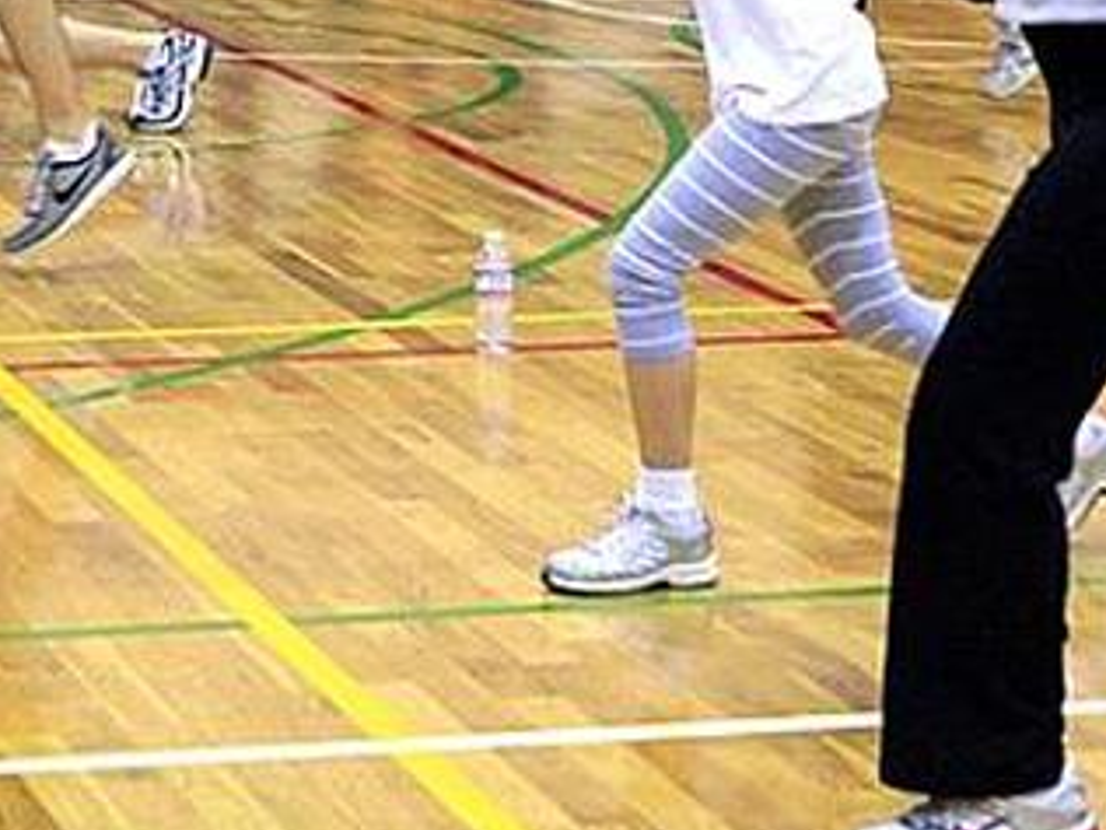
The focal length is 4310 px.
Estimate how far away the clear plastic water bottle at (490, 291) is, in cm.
840.6
